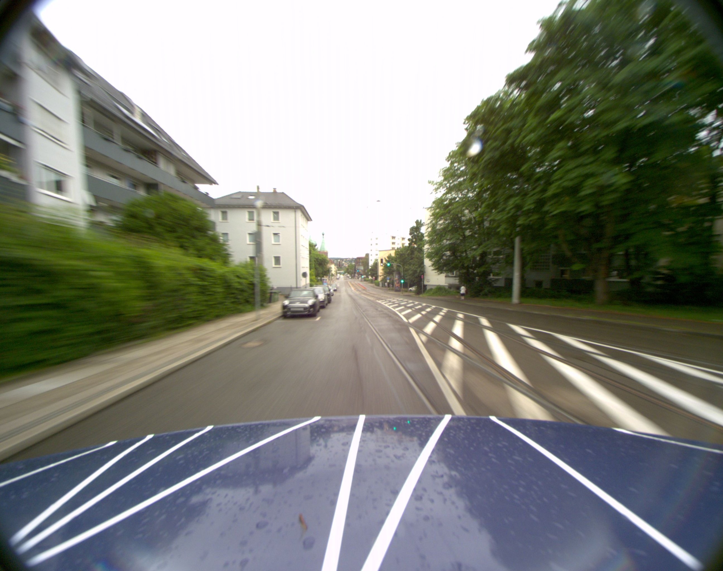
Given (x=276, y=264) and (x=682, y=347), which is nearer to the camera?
(x=682, y=347)

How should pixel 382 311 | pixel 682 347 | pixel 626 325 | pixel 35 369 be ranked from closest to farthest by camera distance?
pixel 35 369
pixel 682 347
pixel 626 325
pixel 382 311

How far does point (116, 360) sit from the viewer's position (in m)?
5.51

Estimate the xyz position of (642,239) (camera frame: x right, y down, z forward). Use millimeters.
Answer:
(12949, -2245, 11774)

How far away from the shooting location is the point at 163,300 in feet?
25.1

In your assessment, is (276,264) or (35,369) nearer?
(35,369)

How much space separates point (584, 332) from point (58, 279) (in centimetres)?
1432

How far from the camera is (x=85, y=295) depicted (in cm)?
502

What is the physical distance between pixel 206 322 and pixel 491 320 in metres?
12.5

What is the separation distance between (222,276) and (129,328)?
501 cm

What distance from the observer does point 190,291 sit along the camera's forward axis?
28.3ft

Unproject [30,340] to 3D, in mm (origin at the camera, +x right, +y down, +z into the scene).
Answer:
(-5448, 858, 4166)

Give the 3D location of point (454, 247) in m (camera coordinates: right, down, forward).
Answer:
(9.61, -4.24, 26.52)

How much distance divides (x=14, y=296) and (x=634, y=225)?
2033 cm

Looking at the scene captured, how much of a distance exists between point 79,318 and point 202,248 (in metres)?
10.7

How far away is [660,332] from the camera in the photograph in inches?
352

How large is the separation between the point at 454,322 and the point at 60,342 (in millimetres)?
11552

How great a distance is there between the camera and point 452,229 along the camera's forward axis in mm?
25242

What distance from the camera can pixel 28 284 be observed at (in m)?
4.15

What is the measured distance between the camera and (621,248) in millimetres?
12343

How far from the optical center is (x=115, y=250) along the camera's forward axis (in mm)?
6343

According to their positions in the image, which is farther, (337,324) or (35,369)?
(337,324)

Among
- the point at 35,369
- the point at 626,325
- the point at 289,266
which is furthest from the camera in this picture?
the point at 289,266
